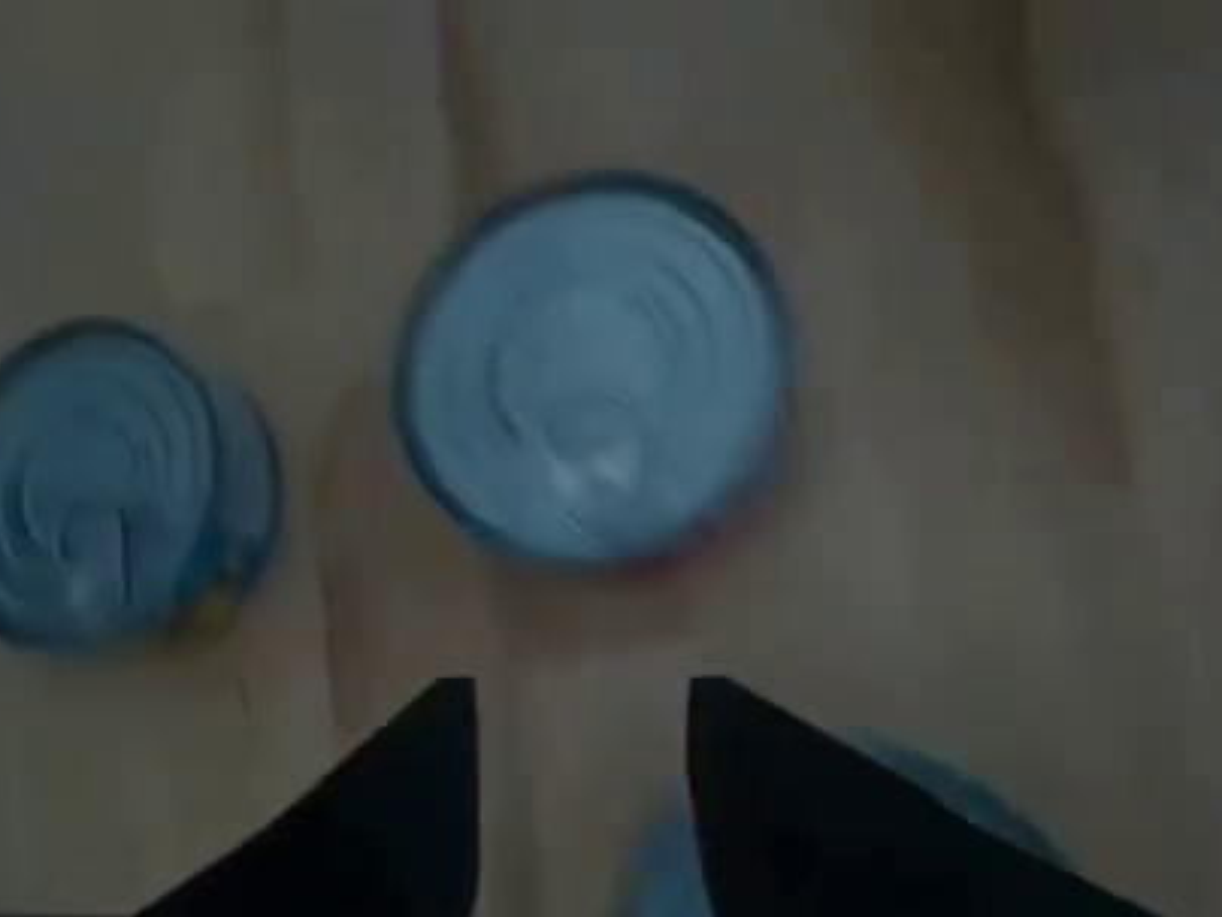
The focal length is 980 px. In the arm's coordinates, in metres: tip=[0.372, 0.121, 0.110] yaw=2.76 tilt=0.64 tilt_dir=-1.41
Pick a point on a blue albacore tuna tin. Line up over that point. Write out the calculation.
Blue albacore tuna tin: at (110, 509)
Spot straight below the gripper: (727, 723)
Gap right in the image ≈ -0.142 m
Gap up in the image ≈ 0.052 m
Image right, in the arm's axes = (cos(yaw), sin(yaw)) = (cos(2.76), sin(2.76)) = (-0.928, 0.372)
Image up, in the arm's axes = (-sin(yaw), cos(yaw)) = (-0.372, -0.928)
Move = gap right × image right + gap up × image up = -0.142 × (-0.928, 0.372) + 0.052 × (-0.372, -0.928) = (0.112, -0.101) m
Target = tip + move = (0.372, 0.121) + (0.112, -0.101) = (0.484, 0.020) m
Distance to move = √(0.112² + (-0.101)²) = 0.151 m
Already lined up (within 0.02 m)? 0.151 ≥ 0.02, so no
